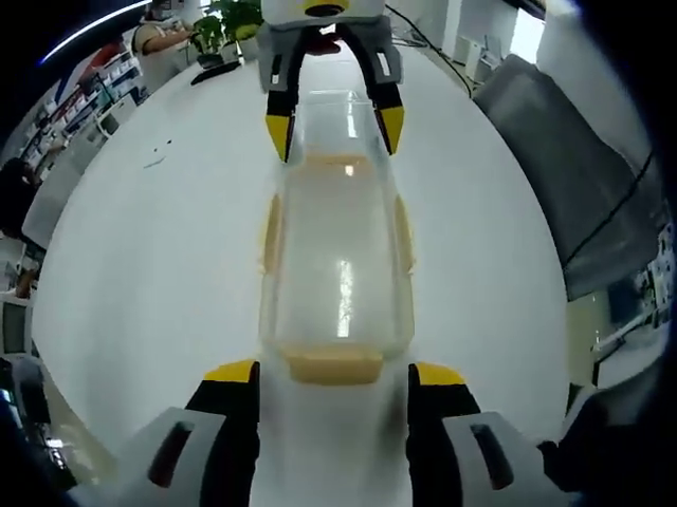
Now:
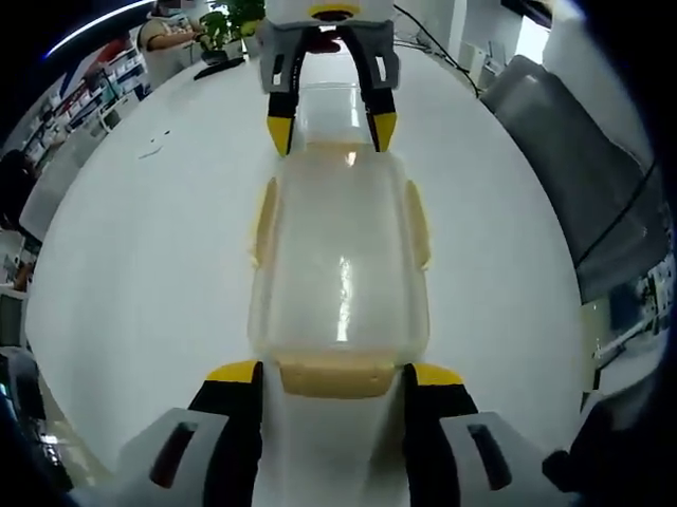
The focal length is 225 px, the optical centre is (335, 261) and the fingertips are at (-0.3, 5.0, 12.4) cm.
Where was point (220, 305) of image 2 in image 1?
[230, 307]
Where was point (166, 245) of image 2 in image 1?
[177, 252]
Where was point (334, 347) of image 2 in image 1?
[333, 342]
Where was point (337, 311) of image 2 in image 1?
[337, 310]
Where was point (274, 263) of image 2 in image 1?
[280, 269]
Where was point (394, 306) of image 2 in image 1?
[384, 306]
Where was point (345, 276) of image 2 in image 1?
[343, 279]
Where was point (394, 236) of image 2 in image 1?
[383, 244]
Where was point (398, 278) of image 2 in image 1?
[389, 280]
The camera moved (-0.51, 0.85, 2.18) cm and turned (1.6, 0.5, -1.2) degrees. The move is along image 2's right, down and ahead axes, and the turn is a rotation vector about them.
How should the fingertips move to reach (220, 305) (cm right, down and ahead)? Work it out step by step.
In image 1: (230, 307)
Lens distortion: too large to triangulate
Estimated depth ≈ 14.1 cm
Right of the camera ≈ -8.1 cm
Down from the camera ≈ 3.1 cm
From the fingertips = (right, down, depth) - fingertips = (-8.1, 3.1, 14.1) - (-0.3, 5.0, 12.4) = (-7.8, -1.9, 1.7) cm
Would closing now pinch that exact spot? no
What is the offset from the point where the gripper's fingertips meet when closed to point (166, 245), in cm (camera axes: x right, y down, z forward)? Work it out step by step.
In image 1: (177, 252)
Lens distortion: too large to triangulate
Estimated depth ≈ 16.3 cm
Right of the camera ≈ -15.5 cm
Down from the camera ≈ -1.4 cm
From the fingertips = (right, down, depth) - fingertips = (-15.5, -1.4, 16.3) - (-0.3, 5.0, 12.4) = (-15.2, -6.4, 3.9) cm
Would closing now pinch that exact spot? no
